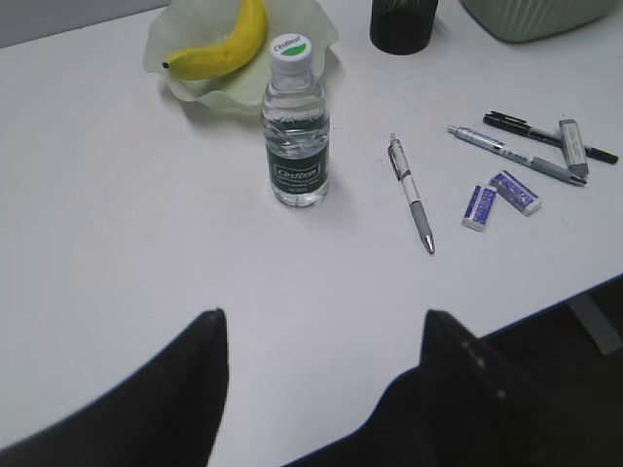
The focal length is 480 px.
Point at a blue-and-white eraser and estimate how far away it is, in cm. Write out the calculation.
Location: (522, 198)
Opposite edges: (495, 176), (536, 210)
Span in pixels = sqrt((536 - 495)**2 + (210 - 176)**2) = 53 px
Physical span ~ 5.1 cm
Depth = focal length * physical span / span in pixels = 480 * 5.1 / 53 = 46.2 cm
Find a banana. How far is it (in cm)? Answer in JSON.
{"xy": [215, 60], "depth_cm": 53.2}
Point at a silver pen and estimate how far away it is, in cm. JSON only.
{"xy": [396, 155], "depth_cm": 50.5}
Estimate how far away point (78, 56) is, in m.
0.610
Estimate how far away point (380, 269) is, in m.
0.438
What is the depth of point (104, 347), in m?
0.405
